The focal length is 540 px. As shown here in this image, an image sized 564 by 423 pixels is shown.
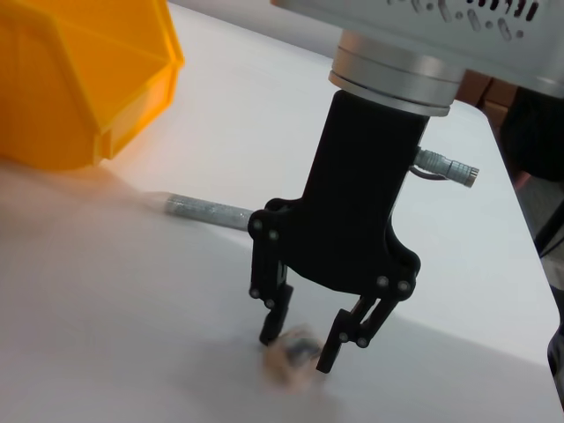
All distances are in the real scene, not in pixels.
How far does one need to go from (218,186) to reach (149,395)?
7.44 inches

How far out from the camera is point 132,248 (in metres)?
0.341

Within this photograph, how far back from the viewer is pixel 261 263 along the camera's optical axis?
258mm

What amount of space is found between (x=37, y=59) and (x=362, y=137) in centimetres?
20.9

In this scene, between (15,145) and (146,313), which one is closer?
(146,313)

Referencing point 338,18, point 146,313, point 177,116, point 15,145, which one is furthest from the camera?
point 177,116

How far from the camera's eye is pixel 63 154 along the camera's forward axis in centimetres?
35.2

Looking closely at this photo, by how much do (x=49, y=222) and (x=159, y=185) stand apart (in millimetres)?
86

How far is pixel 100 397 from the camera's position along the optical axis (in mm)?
260

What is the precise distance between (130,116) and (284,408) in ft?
0.712

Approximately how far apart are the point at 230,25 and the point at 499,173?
37.9 centimetres

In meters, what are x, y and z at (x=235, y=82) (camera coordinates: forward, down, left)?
(0.575, -0.141, 0.043)

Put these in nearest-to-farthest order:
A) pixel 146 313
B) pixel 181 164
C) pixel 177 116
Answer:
pixel 146 313, pixel 181 164, pixel 177 116

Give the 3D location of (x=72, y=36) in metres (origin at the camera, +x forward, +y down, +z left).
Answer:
(0.432, -0.142, 0.162)

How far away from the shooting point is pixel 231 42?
659 millimetres

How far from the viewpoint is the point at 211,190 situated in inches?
16.25

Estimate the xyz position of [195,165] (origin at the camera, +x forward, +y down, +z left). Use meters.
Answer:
(0.433, -0.040, 0.065)

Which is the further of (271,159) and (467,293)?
(271,159)

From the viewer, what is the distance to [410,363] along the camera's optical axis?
0.332 meters

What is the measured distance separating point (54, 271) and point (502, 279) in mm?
329

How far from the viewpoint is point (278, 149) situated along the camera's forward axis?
19.24 inches

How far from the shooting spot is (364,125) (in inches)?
8.28

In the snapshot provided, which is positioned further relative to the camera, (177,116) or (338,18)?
(177,116)
